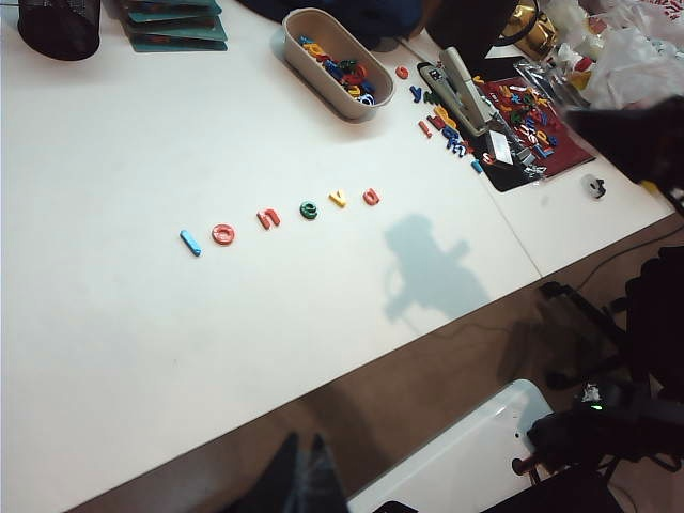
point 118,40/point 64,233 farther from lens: point 118,40
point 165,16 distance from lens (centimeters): 64
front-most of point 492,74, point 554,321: point 492,74
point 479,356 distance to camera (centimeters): 172
